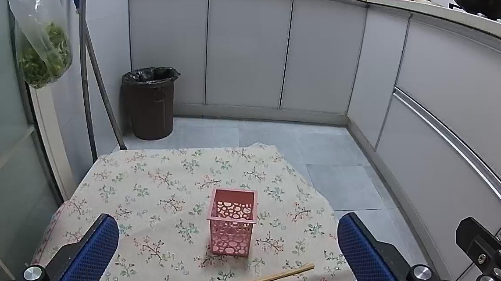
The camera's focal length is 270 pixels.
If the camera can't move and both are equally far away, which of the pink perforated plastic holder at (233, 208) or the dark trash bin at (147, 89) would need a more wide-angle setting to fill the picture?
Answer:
The dark trash bin
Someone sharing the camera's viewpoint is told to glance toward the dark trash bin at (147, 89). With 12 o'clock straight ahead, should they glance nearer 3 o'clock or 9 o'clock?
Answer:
9 o'clock
